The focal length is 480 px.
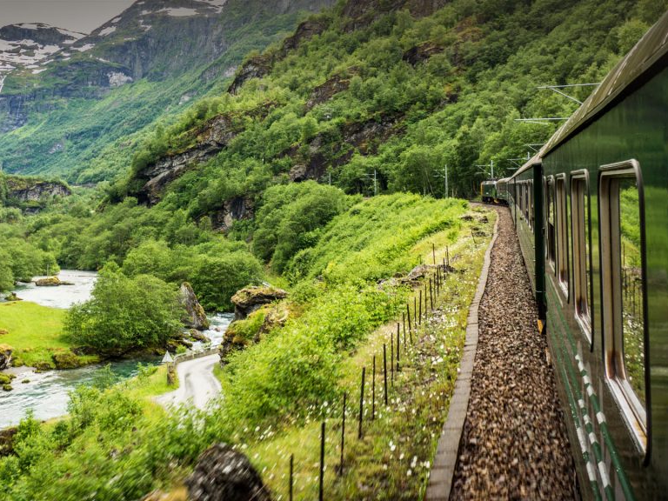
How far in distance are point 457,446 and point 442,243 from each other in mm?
21440

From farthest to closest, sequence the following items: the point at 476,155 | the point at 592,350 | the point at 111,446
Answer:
the point at 476,155, the point at 111,446, the point at 592,350

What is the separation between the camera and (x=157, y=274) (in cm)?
6935

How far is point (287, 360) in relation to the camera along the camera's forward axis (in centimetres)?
1008

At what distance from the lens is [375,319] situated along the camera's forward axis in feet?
47.7

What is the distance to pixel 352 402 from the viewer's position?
8816mm

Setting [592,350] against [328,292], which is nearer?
[592,350]

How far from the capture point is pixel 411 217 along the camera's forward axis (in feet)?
143

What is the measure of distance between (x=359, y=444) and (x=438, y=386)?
81.3 inches

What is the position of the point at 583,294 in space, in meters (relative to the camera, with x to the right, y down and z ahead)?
(2.30, 0.41, 4.74)

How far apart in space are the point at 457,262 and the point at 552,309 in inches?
494

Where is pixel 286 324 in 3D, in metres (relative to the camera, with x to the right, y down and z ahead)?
(-1.89, 2.93, 18.95)

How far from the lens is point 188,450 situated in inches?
308

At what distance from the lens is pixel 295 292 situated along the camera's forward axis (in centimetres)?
2364

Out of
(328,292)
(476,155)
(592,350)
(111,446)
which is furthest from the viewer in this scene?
(476,155)

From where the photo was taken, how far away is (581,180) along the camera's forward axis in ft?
14.7

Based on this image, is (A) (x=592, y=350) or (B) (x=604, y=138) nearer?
(B) (x=604, y=138)

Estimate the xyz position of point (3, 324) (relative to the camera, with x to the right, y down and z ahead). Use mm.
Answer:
(-33438, 7528, 46141)

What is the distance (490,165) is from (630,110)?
189ft

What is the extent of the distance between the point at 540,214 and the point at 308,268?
49727mm

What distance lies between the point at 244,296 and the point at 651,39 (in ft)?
122

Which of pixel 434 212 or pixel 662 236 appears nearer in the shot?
pixel 662 236

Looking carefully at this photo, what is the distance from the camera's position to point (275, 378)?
981 cm
